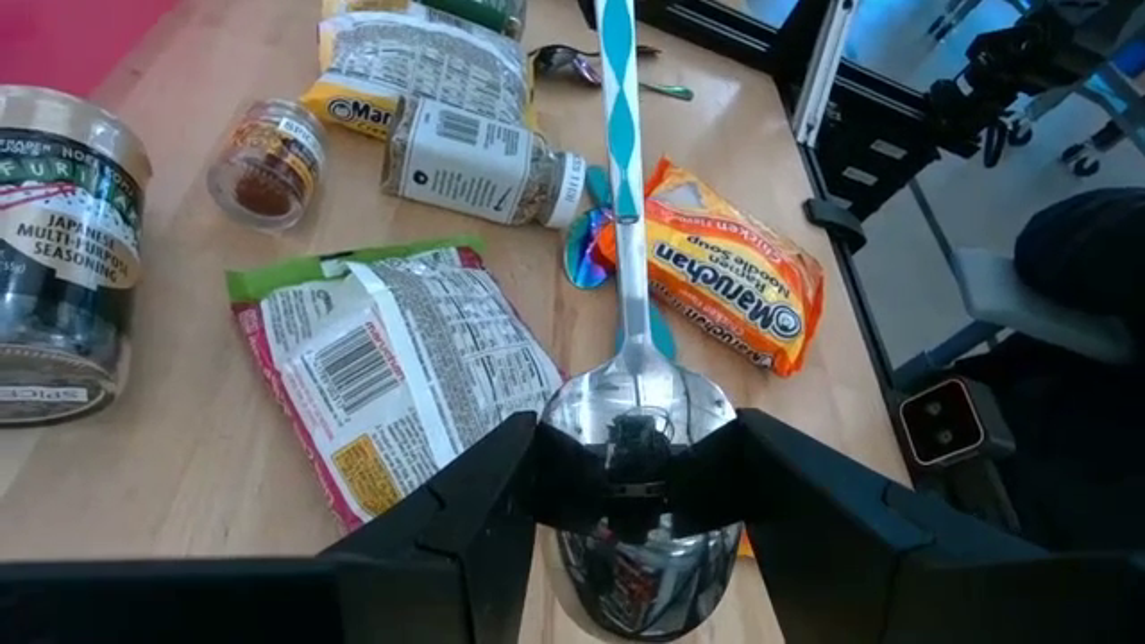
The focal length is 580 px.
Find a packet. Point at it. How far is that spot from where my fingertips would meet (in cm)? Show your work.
Where the fingertips would meet: at (630, 428), depth ≈ 11.0 cm
Packet: at (344, 313), depth ≈ 22.9 cm
Forward = object depth − fingertip depth = 22.9 − 11.0 = 11.9 cm
Right of the fingertips ≈ -10.2 cm
Down from the fingertips ≈ -2.4 cm
Distance = √(forward² + right² + down²) = √(11.9² + (-10.2)² + (-2.4)²) = 15.9 cm
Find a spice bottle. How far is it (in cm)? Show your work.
Position in the image: (471, 163)
Edges: (391, 141), (583, 193)
Size in pixels = √((583 − 391)² + (193 − 141)²) = 199 px
Actual size ≈ 10.4 cm
Depth = focal length × actual size ÷ size in pixels = 580 × 10.4 ÷ 199 = 30.3 cm
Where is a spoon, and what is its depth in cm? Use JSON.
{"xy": [637, 575], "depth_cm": 9.4}
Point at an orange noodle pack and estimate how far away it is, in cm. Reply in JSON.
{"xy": [734, 274], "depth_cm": 33.5}
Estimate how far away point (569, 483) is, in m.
0.095
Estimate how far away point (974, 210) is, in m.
2.698
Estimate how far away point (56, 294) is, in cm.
17.7
